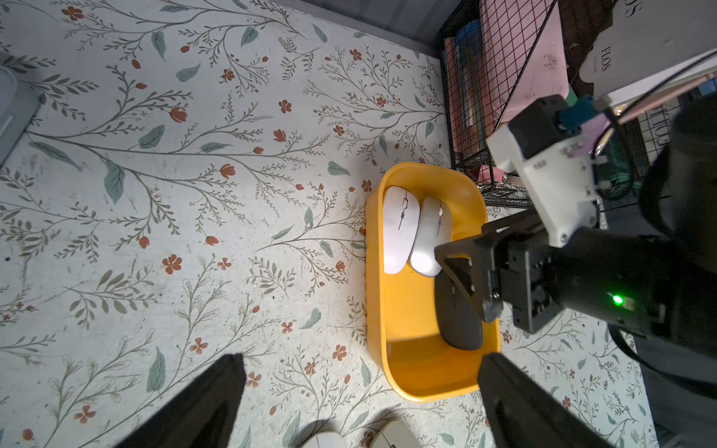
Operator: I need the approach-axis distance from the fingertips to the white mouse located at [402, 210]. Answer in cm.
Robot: 22 centimeters from the fingertips.
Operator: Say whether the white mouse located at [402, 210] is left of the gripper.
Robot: nope
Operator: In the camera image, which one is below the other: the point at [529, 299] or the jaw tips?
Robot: The jaw tips appear below the point at [529, 299] in the camera image.
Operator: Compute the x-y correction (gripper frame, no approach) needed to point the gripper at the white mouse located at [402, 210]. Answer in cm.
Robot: You'd move 6 centimeters right and 4 centimeters down.
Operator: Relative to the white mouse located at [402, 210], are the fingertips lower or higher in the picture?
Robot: The fingertips are lower in the picture.
